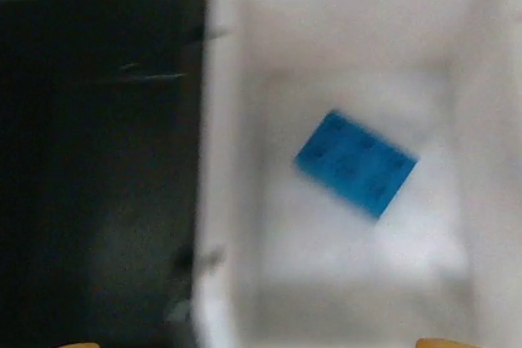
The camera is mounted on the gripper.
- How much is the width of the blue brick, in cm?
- 4.7 cm.
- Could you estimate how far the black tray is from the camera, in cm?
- 25.7 cm.
